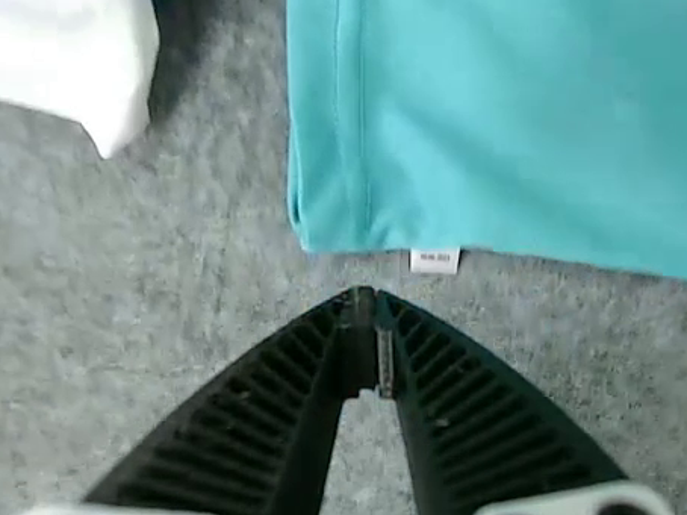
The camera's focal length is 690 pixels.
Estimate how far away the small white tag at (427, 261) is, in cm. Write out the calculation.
Physical size ≈ 1.5 cm
Opposite edges: (409, 261), (459, 261)
Apparent size = 459 − 409 = 50 px
Distance = focal length × physical size / apparent size = 690 × 1.5 / 50 = 20.7 cm
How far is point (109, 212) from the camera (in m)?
0.203
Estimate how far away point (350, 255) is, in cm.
20.5
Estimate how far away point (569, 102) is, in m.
0.189
